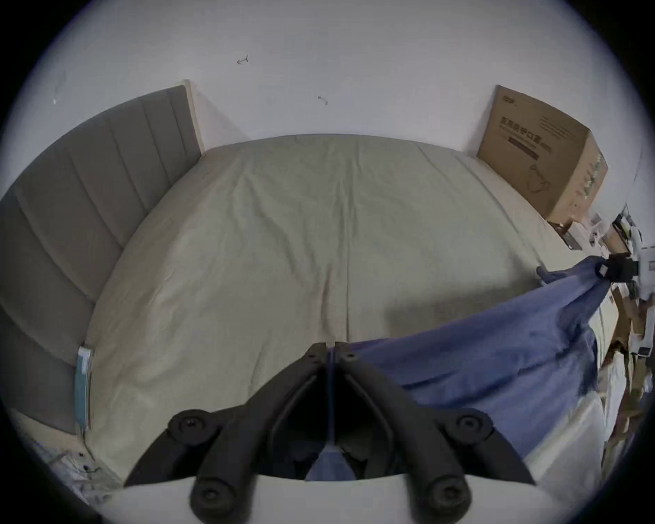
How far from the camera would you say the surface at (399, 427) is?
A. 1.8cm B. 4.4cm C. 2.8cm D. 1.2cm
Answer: B
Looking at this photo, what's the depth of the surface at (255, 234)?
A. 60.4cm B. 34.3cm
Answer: B
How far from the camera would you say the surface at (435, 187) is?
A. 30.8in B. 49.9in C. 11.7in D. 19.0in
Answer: D
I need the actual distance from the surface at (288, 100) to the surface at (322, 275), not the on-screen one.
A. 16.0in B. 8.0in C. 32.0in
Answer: C
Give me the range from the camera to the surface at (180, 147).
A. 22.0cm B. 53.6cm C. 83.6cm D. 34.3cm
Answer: B
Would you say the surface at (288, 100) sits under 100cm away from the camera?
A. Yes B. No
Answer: A
